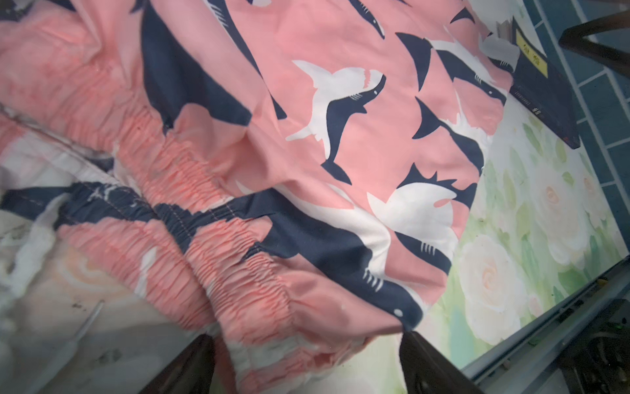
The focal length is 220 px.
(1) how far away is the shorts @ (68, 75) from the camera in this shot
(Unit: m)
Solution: 0.079m
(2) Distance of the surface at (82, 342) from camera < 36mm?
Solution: nope
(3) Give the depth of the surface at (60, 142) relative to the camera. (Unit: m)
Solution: 0.088m
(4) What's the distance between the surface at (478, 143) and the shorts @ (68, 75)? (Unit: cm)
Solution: 30.0cm
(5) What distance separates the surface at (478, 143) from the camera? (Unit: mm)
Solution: 226mm
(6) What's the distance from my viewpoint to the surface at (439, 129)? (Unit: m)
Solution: 0.203m
